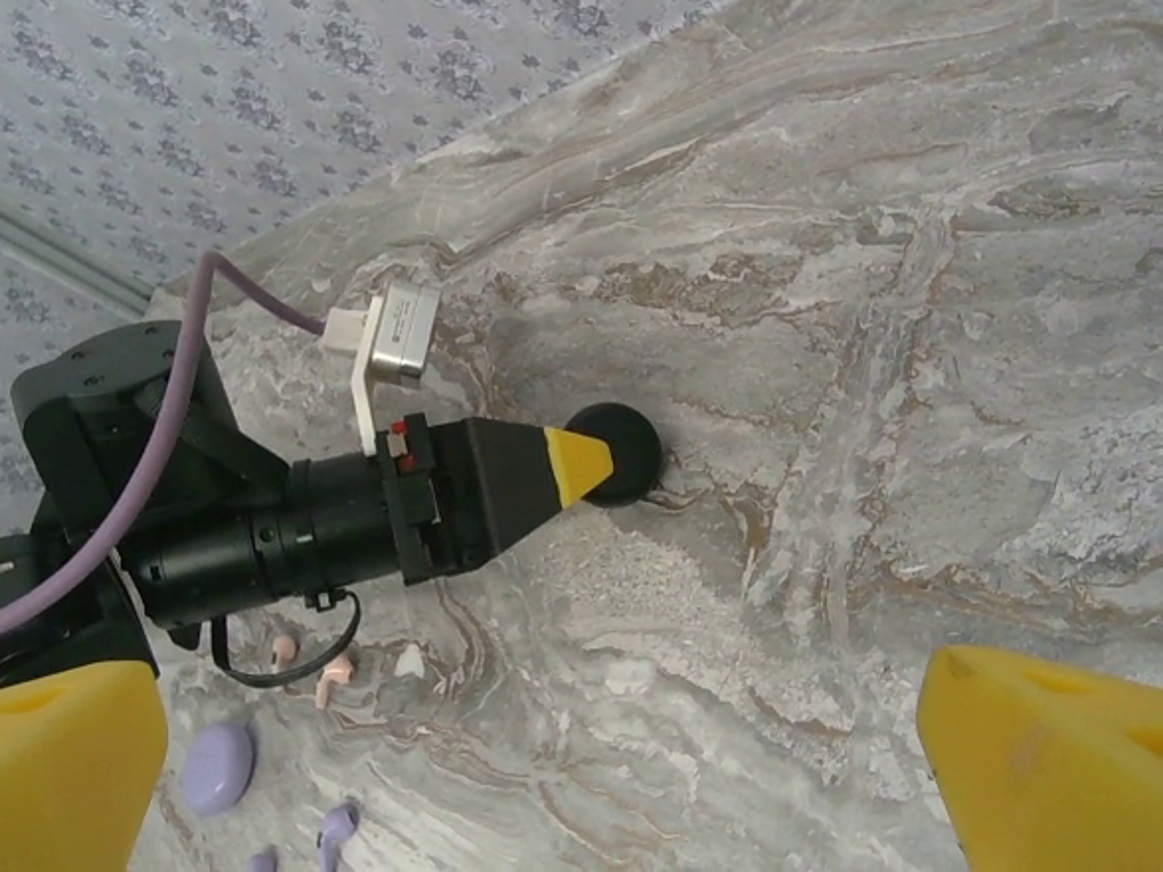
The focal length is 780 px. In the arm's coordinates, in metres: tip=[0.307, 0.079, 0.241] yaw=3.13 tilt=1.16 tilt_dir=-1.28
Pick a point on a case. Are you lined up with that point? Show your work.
Case: at (614, 455)
Where the gripper would land if it went straight down: (952, 841)
Gap right in the picture ≈ -0.091 m
Gap up in the picture ≈ 0.162 m
Picture right, in the arm's axes = (cos(yaw), sin(yaw)) = (cos(3.13), sin(3.13)) = (-1.000, 0.012)
Picture up, in the arm's axes = (-sin(yaw), cos(yaw)) = (-0.012, -1.000)
Move = gap right × picture right + gap up × picture up = -0.091 × (-1.000, 0.012) + 0.162 × (-0.012, -1.000) = (0.089, -0.163) m
Target = tip + move = (0.307, 0.079) + (0.089, -0.163) = (0.396, -0.084) m
Length of the move = √(0.089² + (-0.163)²) = 0.186 m
Lined up (within 0.02 m)? 0.186 ≥ 0.02, so no
